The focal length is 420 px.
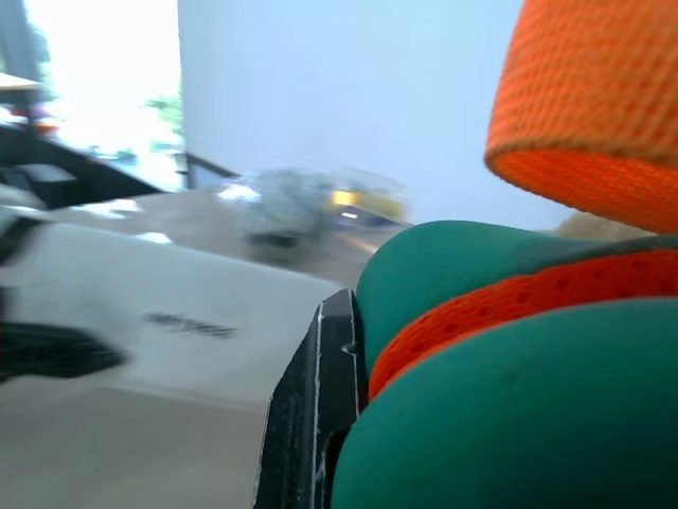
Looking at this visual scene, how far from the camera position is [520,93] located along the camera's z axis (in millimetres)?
75

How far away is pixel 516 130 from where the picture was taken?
0.07 m

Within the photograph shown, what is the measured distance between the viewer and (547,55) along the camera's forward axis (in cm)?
7.0

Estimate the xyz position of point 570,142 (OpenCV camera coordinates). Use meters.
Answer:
(0.037, -0.017, 0.065)

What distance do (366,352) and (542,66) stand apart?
57mm

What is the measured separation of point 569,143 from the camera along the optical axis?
0.214 feet

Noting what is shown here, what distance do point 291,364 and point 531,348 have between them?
4.0 centimetres

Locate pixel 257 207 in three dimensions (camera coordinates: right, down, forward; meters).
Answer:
(-0.092, -0.057, 0.512)

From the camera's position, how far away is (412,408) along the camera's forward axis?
0.183ft

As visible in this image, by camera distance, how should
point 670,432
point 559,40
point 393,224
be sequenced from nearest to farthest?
point 670,432 < point 559,40 < point 393,224

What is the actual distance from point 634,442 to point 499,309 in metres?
0.02

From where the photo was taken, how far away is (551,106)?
0.223ft

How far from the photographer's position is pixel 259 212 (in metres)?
0.51

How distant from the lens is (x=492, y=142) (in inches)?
3.18

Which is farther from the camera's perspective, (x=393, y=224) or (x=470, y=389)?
(x=393, y=224)

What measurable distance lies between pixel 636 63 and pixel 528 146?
1.9 centimetres

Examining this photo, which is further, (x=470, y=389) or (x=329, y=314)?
(x=329, y=314)

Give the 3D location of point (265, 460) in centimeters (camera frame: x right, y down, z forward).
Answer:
(-1.0, 3.2, 6.5)

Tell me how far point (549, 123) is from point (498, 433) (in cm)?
4.9

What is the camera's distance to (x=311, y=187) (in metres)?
0.57

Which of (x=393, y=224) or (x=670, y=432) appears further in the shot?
(x=393, y=224)

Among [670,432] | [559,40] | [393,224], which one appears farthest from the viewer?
[393,224]

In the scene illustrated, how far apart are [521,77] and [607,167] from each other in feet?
0.07
